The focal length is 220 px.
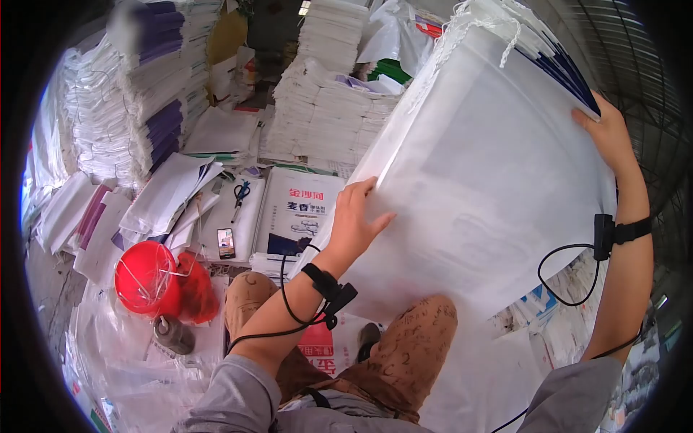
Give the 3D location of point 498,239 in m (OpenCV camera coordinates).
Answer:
(0.284, 0.048, 0.397)

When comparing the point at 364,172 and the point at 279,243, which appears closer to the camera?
the point at 364,172

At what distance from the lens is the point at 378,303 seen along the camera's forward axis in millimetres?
681

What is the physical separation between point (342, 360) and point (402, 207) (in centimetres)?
70.5

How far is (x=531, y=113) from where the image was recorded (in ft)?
0.692

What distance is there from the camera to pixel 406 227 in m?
0.462

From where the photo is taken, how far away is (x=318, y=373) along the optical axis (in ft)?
1.388

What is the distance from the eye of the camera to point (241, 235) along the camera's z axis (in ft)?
3.016

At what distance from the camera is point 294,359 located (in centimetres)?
40.1

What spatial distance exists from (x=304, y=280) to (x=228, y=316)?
0.216m

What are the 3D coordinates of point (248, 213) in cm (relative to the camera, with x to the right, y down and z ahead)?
(-56.9, -1.8, 102.2)

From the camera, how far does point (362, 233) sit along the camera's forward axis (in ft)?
1.270

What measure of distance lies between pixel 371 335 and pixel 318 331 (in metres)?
0.220

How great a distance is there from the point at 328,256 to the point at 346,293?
0.077m

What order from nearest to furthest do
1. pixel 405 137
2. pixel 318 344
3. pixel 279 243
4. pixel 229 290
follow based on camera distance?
pixel 405 137 < pixel 229 290 < pixel 318 344 < pixel 279 243

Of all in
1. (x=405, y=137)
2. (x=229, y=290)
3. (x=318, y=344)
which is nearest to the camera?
(x=405, y=137)

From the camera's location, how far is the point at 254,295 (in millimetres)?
380

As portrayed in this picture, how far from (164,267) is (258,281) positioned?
552 mm

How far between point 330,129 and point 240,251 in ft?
3.745

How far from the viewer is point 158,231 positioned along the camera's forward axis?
69.1 cm

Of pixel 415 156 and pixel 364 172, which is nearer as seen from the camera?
pixel 415 156

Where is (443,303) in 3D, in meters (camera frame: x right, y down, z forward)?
(0.201, 0.213, 0.491)

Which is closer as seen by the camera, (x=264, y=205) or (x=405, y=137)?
(x=405, y=137)
